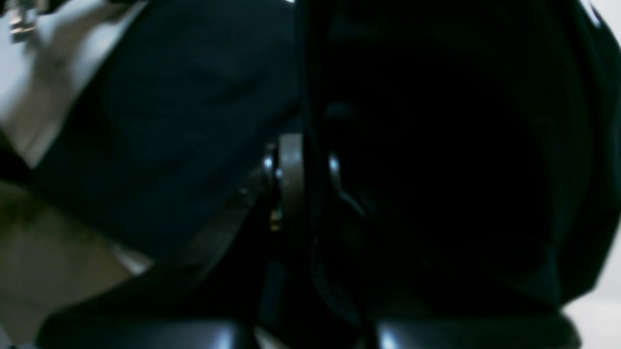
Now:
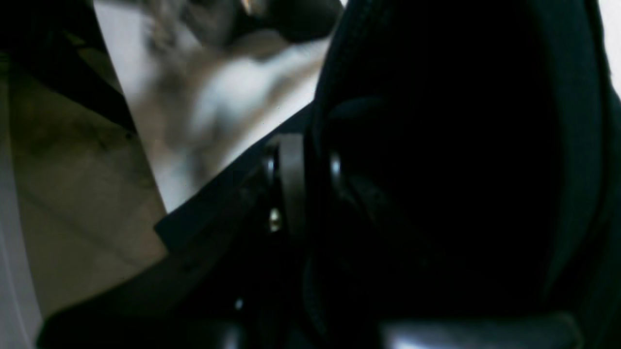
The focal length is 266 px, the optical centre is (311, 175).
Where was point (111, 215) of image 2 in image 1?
[60, 285]
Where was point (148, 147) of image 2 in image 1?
[4, 127]
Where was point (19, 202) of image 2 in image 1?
out of view
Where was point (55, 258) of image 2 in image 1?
out of view
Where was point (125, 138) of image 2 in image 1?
[44, 203]
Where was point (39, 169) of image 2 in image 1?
out of view
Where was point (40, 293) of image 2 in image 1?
out of view
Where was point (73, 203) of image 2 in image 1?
[13, 290]
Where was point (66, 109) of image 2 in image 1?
out of view
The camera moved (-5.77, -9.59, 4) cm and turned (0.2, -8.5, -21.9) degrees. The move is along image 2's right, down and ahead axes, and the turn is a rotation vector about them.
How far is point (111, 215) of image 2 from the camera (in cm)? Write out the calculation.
In image 1: (60, 285)
Lens distortion: small
Without the rotation = (60, 285) rotated by (-0.2, 8.5, 21.9) degrees = (106, 190)
Shift in y = 190 - 215 = -25 px
Pixels from centre = 190 - 175 = 15 px
Depth = (focal length * move down - pixels from centre * move ahead) / shift = (266 * (-9.59) - 15 * 4) / (-25) = (-2550.94 - 60) / (-25) = -2610.94 / (-25) = 104.4 cm
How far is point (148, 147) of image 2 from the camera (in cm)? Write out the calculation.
In image 1: (4, 127)
Lens distortion: too large to triangulate
Depth ~ 19.3 cm
